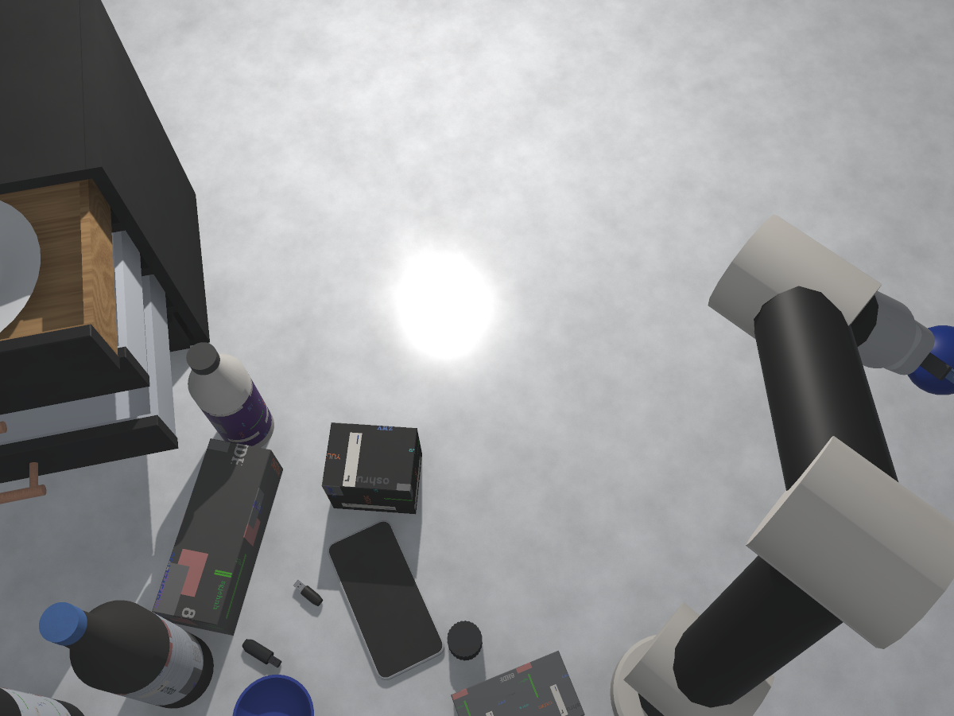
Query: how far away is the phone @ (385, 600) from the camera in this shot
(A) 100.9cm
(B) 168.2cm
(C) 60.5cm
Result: (A) 100.9cm
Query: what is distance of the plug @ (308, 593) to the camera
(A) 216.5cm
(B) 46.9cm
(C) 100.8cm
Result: (C) 100.8cm
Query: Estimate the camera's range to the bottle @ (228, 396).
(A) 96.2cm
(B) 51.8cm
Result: (A) 96.2cm
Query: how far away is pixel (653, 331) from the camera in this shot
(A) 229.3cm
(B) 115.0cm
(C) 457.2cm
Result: (B) 115.0cm
